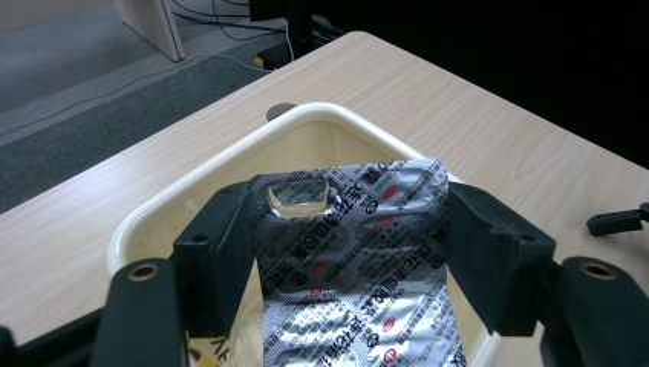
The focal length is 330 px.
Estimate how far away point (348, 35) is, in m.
0.551
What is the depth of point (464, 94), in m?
0.470
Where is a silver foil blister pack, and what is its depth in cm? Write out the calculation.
Pixel: (349, 220)
Edges: (261, 278), (442, 261)
Span in pixels = sqrt((442 - 261)**2 + (278 - 261)**2) = 182 px
Actual span ~ 5.4 cm
Depth = focal length * actual span / span in pixels = 330 * 5.4 / 182 = 9.8 cm
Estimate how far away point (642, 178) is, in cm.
38.9
